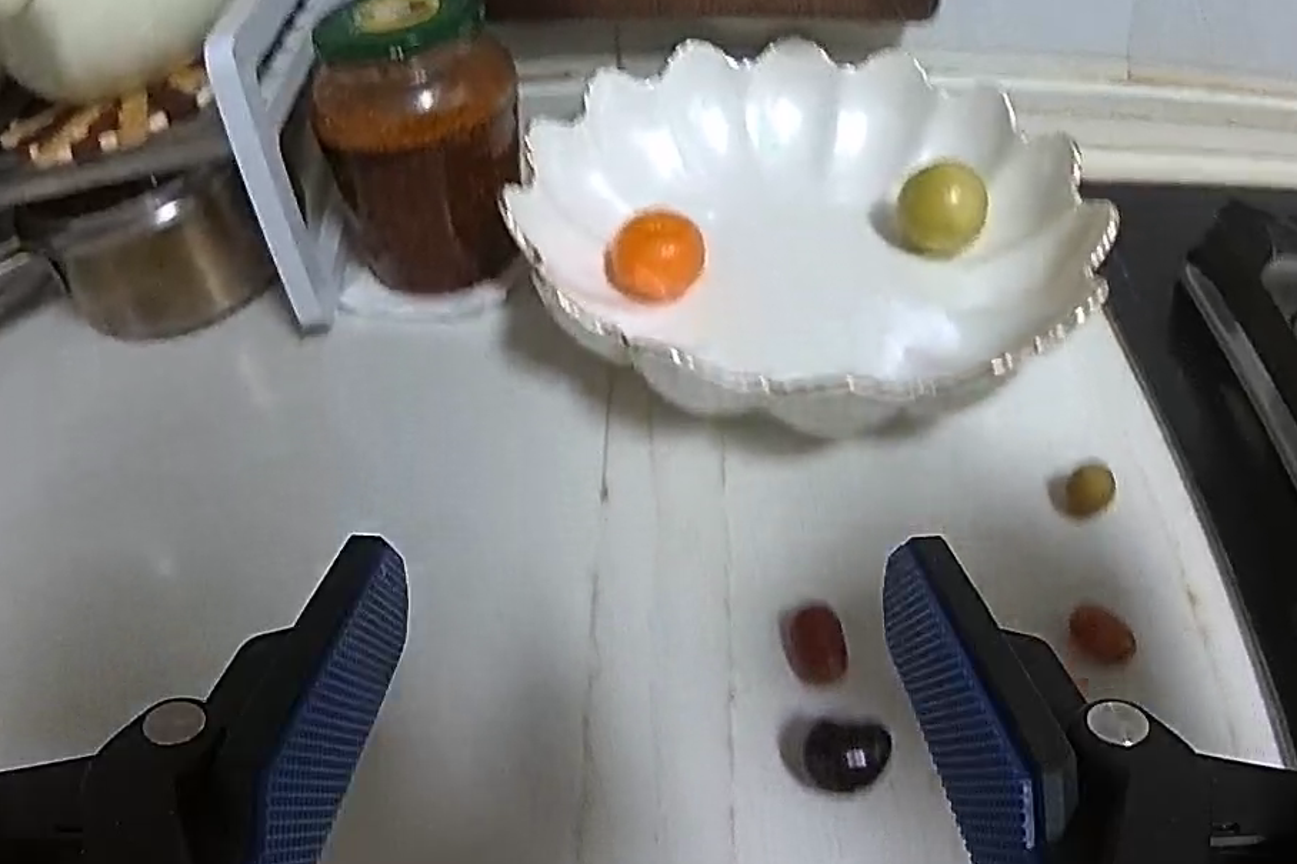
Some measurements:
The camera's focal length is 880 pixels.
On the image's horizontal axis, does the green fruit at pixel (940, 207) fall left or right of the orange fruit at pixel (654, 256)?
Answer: right
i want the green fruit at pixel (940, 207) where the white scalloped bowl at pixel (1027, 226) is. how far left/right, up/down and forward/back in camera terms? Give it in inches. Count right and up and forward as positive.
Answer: (+2.0, -0.3, +0.2)
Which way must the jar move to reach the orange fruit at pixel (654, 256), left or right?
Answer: right
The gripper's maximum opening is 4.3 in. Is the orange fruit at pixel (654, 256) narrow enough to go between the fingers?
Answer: Yes.
